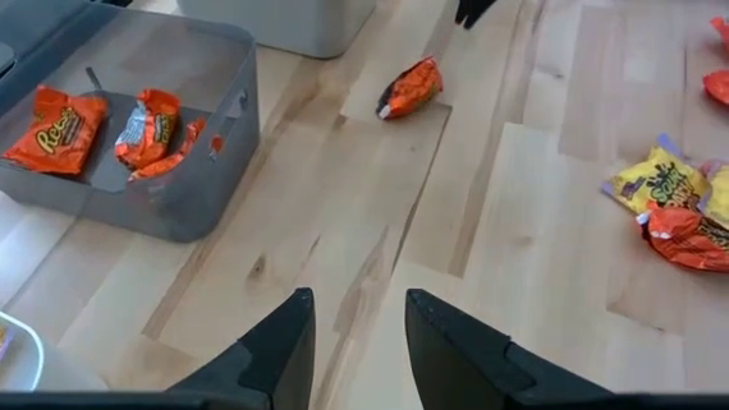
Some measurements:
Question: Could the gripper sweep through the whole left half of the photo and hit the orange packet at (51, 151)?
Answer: yes

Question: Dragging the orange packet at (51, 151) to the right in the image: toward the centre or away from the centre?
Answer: toward the centre

